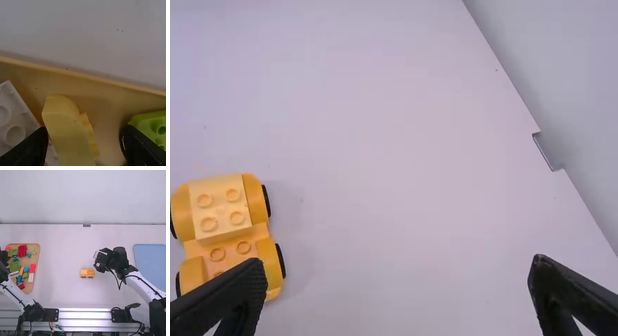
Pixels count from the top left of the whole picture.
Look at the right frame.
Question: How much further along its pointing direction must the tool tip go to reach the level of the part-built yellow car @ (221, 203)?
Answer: 8.2 cm

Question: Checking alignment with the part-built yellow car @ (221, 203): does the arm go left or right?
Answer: left

